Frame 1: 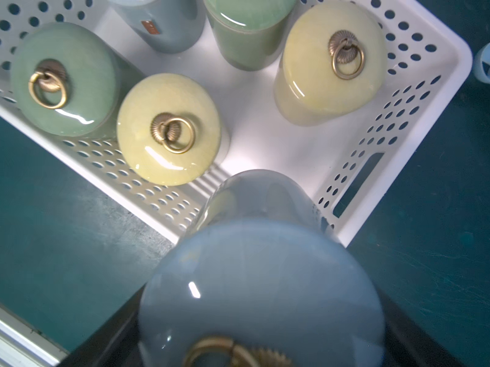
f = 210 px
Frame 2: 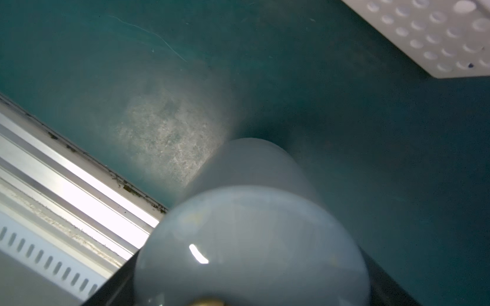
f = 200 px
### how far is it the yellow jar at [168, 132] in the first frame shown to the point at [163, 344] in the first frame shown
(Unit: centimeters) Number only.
11.5

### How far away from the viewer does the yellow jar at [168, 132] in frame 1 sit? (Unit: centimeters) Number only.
14.4

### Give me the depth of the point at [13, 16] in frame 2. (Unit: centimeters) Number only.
16.7

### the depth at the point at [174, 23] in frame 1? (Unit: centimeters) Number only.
18.4

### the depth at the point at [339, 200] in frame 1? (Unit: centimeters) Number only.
22.3

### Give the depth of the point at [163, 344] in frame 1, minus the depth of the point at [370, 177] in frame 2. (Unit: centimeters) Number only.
-13.8

